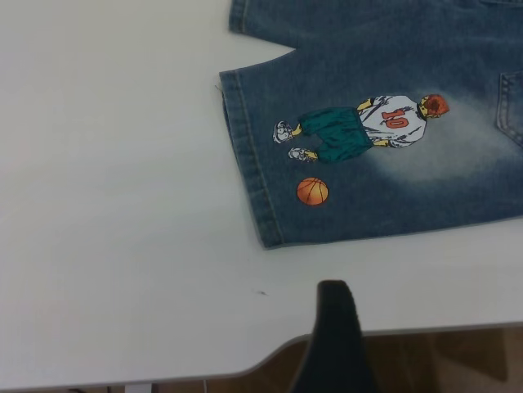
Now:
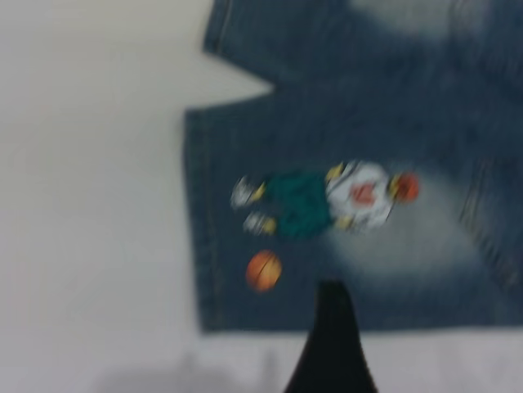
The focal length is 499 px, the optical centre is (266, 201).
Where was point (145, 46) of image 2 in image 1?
[180, 33]
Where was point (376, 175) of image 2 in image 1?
[405, 101]
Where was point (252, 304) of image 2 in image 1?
[307, 218]
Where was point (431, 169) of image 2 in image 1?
[456, 89]
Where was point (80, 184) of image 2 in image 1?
[138, 143]
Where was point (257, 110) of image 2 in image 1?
[285, 65]
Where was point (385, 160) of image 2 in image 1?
[411, 88]
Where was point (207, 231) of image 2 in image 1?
[254, 165]
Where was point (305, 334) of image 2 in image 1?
[362, 238]
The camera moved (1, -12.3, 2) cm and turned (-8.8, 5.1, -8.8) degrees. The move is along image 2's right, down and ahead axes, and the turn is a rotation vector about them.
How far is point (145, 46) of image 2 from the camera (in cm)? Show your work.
Match in image 1: (180, 33)
Lens distortion: small
Corrected for the turn = (180, 33) rotated by (8.8, -5.1, 8.8) degrees = (161, -78)
Parallax in y = -78 - 46 = -124 px
Pixels from centre = -78 - 201 = -279 px
Depth = (focal length * move down - pixels from centre * move ahead) / parallax = (499 * (-12.3) - (-279) * 2) / (-124) = (-6137.7 - (-558)) / (-124) = -5579.7 / (-124) = 45.0 cm
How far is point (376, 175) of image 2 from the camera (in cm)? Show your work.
Match in image 1: (405, 101)
Lens distortion: small
Corrected for the turn = (405, 101) rotated by (8.8, -5.1, 8.8) degrees = (383, 42)
Parallax in y = 42 - 175 = -133 px
Pixels from centre = 42 - 201 = -159 px
Depth = (focal length * move down - pixels from centre * move ahead) / parallax = (499 * (-12.3) - (-159) * 2) / (-133) = (-6137.7 - (-318)) / (-133) = -5819.7 / (-133) = 43.8 cm
